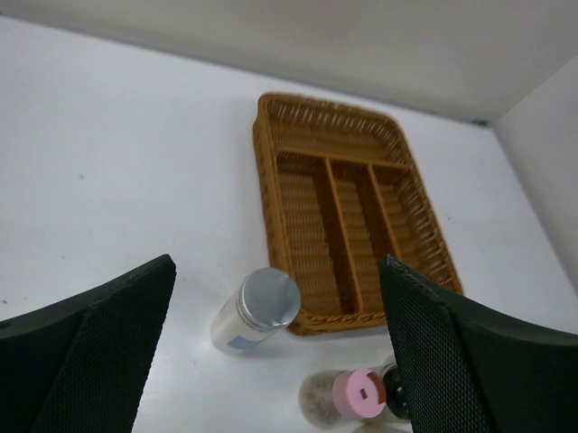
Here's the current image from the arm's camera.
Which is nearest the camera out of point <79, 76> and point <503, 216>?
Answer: point <79, 76>
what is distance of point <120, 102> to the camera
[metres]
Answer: 0.541
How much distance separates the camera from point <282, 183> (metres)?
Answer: 0.576
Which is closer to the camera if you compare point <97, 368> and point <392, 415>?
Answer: point <97, 368>
